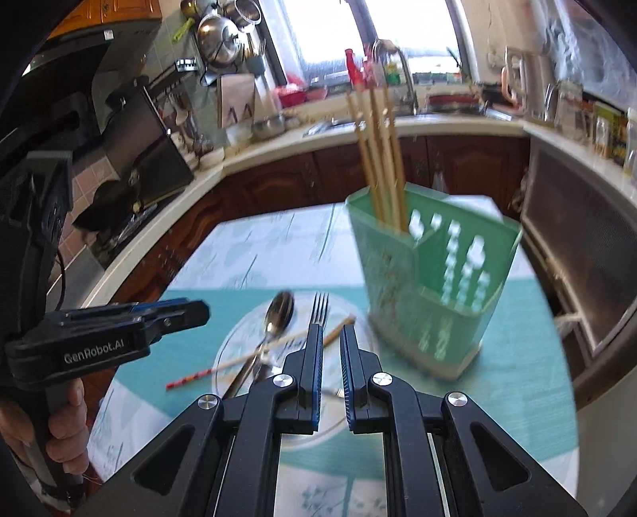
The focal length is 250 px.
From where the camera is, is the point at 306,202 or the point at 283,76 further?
the point at 283,76

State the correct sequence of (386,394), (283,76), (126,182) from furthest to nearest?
(283,76), (126,182), (386,394)

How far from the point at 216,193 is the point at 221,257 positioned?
1.450 feet

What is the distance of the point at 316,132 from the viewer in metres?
0.78

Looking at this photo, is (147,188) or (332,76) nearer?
(147,188)

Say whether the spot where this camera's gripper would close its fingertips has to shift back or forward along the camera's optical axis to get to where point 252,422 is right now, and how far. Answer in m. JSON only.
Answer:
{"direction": "back", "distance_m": 0.073}

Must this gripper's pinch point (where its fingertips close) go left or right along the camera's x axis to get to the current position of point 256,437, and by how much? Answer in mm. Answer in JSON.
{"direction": "left", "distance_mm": 19}

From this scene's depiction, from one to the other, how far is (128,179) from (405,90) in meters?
1.20

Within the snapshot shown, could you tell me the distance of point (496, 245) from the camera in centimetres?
15.7

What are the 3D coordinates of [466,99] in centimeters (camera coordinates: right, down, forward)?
(50.3, -63.8, 62.8)

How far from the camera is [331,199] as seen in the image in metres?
0.83

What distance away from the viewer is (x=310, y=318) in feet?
0.96

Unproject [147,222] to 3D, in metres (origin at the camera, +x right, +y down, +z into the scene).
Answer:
(-0.527, -0.152, 0.568)

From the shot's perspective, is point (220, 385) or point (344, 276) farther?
point (344, 276)

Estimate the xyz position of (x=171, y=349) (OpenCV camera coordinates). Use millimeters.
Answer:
(-235, 113, 305)

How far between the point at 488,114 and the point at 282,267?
36.30 inches

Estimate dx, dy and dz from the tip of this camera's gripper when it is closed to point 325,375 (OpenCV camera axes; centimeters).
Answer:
(-0.4, 6.4, 10.2)

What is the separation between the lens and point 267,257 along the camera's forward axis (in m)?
0.41

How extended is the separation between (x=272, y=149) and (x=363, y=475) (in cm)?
85.4

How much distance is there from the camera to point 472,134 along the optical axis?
1.902 feet

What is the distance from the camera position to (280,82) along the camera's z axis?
1.09 m

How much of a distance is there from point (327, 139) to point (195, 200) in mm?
452

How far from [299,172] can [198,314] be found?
28.12 inches

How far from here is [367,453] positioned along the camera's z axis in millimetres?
164

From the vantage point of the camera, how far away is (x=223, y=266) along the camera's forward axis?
43.6cm

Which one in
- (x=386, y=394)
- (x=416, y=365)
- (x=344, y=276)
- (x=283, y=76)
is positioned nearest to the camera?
(x=386, y=394)

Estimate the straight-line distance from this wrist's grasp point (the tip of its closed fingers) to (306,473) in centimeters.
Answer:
13.9
